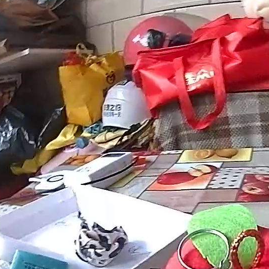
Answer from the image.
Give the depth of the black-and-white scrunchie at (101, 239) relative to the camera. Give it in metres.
0.301 metres.

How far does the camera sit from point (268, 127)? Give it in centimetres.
73.3 centimetres.

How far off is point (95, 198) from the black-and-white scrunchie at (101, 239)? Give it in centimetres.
12.6 centimetres.

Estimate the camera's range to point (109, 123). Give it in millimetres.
1060 millimetres.

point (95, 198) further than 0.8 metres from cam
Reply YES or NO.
NO.

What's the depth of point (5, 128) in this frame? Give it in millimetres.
1151 millimetres.

